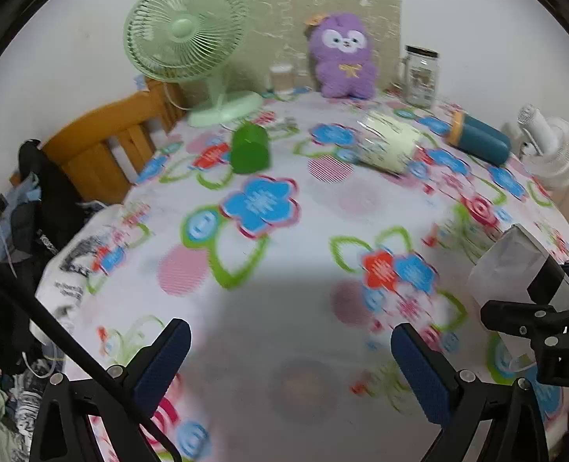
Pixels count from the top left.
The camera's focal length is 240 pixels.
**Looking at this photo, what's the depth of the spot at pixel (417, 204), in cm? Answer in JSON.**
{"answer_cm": 23.0}

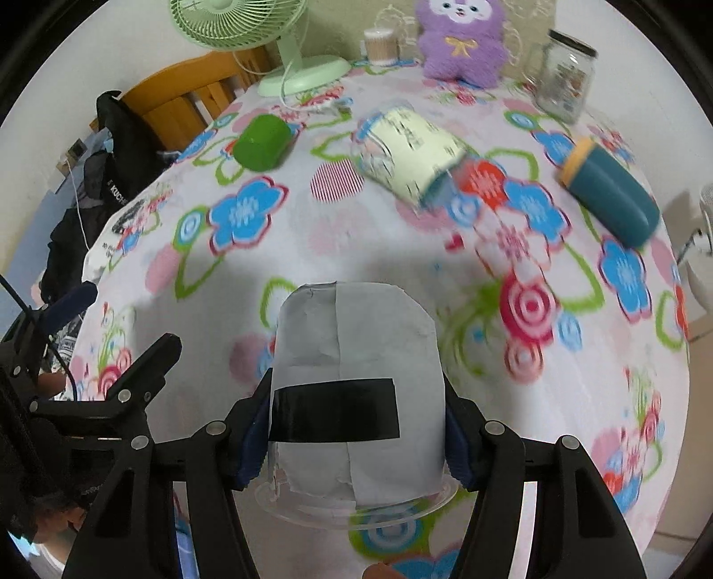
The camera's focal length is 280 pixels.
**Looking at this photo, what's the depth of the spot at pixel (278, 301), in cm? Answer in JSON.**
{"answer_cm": 19.7}

